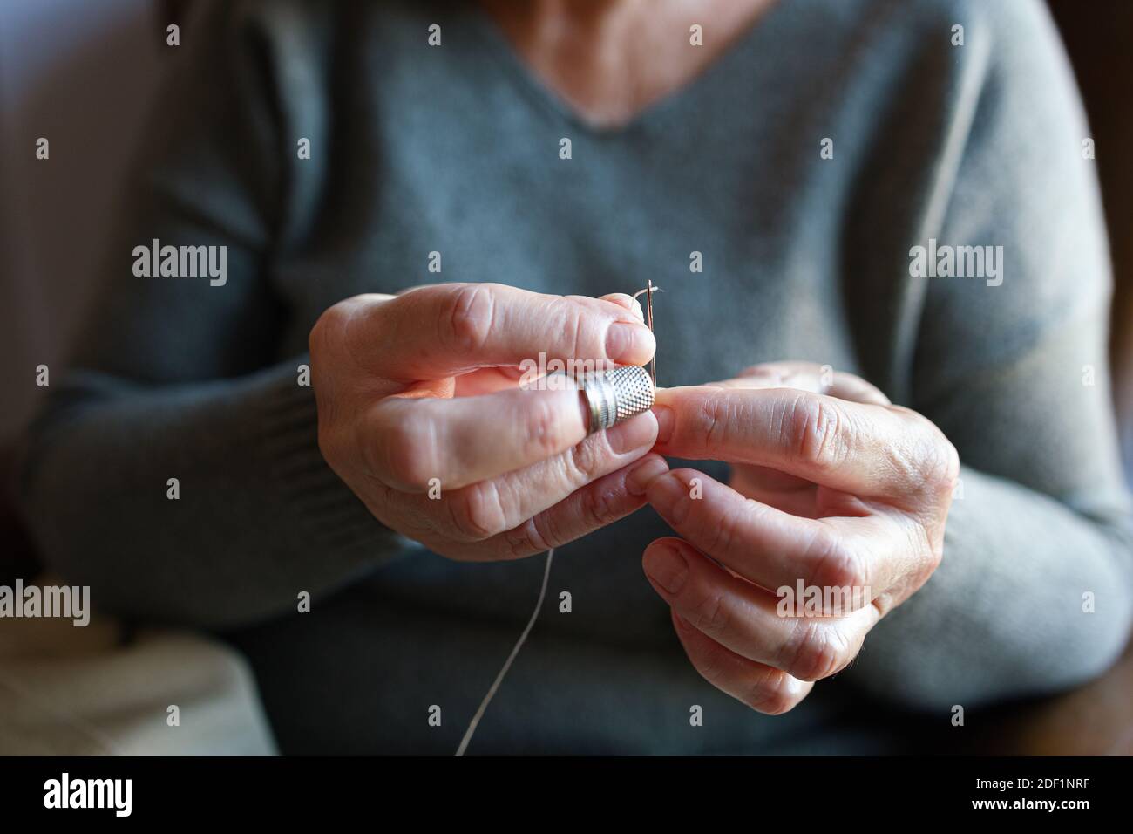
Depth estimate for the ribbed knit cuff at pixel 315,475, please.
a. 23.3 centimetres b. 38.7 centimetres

b

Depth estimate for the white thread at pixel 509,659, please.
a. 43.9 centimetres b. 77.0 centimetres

a

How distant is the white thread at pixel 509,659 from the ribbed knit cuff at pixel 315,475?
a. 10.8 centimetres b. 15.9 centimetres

a

